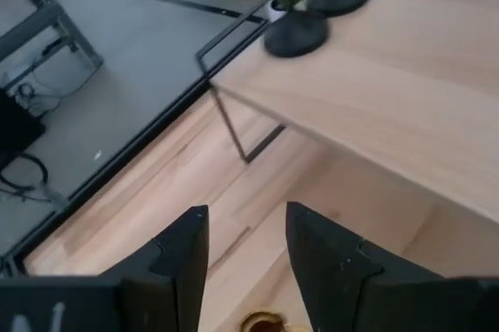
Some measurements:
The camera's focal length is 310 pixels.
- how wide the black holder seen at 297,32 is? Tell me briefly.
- Probably around 6.2 cm.
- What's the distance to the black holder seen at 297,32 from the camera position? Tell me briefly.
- Maybe 29.7 cm.
